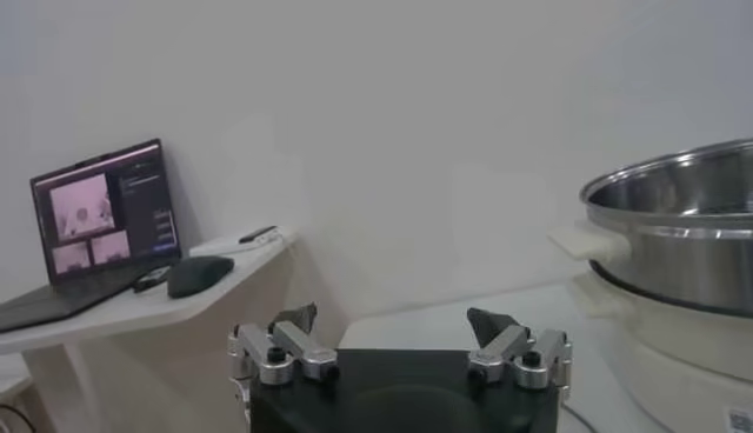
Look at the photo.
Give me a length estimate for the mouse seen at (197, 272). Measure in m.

Roughly 0.091 m

